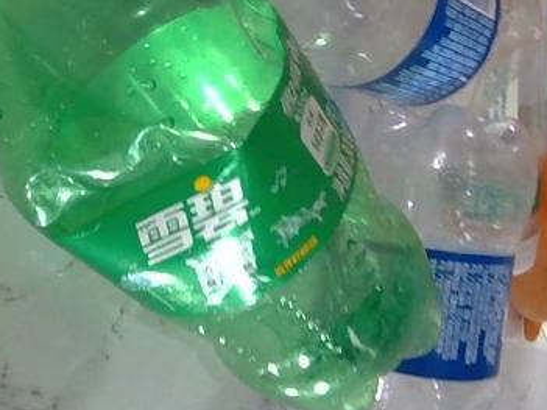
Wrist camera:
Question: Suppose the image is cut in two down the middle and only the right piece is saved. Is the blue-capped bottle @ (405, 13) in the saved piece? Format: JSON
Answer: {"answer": "yes"}

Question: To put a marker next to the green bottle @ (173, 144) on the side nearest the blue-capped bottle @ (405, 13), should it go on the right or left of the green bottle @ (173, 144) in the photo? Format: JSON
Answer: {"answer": "right"}

